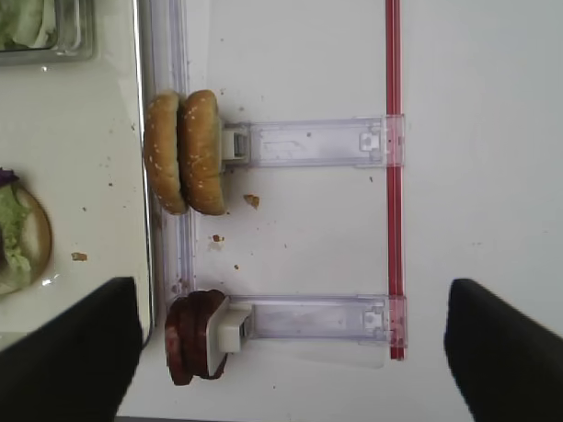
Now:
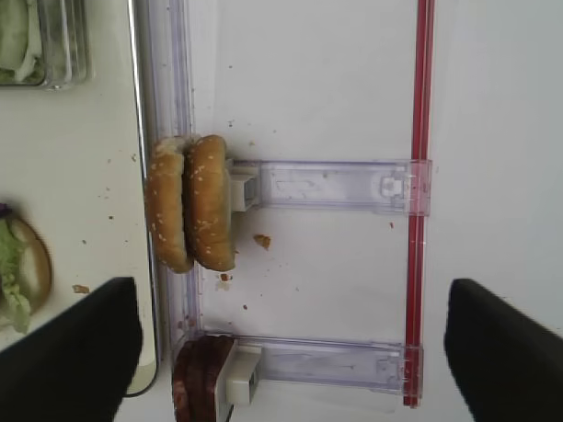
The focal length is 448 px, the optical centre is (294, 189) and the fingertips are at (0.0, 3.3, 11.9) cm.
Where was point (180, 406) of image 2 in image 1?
[173, 351]
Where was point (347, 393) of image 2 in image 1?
[335, 349]
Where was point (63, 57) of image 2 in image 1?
[74, 32]
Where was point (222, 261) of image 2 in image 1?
[213, 195]
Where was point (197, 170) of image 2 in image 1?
[190, 111]
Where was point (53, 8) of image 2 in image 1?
out of view
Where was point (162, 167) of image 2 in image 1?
[159, 103]
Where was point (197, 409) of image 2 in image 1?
[189, 354]
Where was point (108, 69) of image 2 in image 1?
[112, 48]
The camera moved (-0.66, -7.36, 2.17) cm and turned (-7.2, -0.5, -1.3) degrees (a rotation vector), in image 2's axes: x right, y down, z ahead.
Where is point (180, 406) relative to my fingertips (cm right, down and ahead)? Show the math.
Same point in image 1: (173, 351)
Lens distortion: small
Without the rotation = (173, 351) rotated by (7.2, 0.5, 1.3) degrees = (179, 287)
Disparity in y = 287 - 406 = -119 px
Pixels from centre = 287 - 189 = 98 px
Depth = (focal length × move down - pixels from centre × move ahead) / disparity = (448 × (-7.36) - 98 × 2.17) / (-119) = (-3297.28 - 212.66) / (-119) = -3509.94 / (-119) = 29.5 cm
Right of the camera = (x - centre x) × depth / focal length = (180 - 294) × 29.5 / 448 = -7.5 cm
Down from the camera = (y - centre y) × depth / focal length = (406 - 189) × 29.5 / 448 = 14.3 cm
From the fingertips = (right, down, depth) - fingertips = (-7.5, 14.3, 29.5) - (0.0, 3.3, 11.9) = (-7.5, 11.0, 17.6) cm
Would the fingertips close on that exact spot? no
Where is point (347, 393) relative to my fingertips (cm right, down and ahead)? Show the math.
Same point in image 1: (335, 349)
Lens distortion: small
Without the rotation = (335, 349) rotated by (7.2, 0.5, 1.3) degrees = (335, 289)
Disparity in y = 289 - 393 = -104 px
Pixels from centre = 289 - 189 = 100 px
Depth = (focal length × move down - pixels from centre × move ahead) / disparity = (448 × (-7.36) - 100 × 2.17) / (-104) = (-3297.28 - 217) / (-104) = -3514.28 / (-104) = 33.8 cm
Right of the camera = (x - centre x) × depth / focal length = (347 - 294) × 33.8 / 448 = 4.0 cm
Down from the camera = (y - centre y) × depth / focal length = (393 - 189) × 33.8 / 448 = 15.4 cm
From the fingertips = (right, down, depth) - fingertips = (4.0, 15.4, 33.8) - (0.0, 3.3, 11.9) = (4.0, 12.1, 21.9) cm
Would the fingertips close on that exact spot? no
